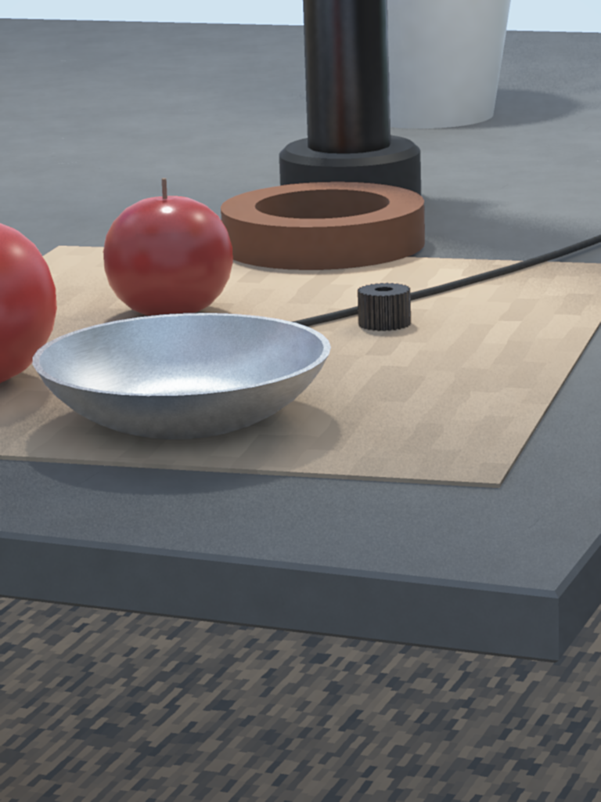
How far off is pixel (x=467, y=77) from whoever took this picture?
1.74 meters.
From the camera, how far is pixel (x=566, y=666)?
2.61 meters.
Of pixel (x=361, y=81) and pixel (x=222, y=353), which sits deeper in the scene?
Pixel (x=361, y=81).
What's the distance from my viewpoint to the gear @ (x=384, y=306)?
1.24 meters.
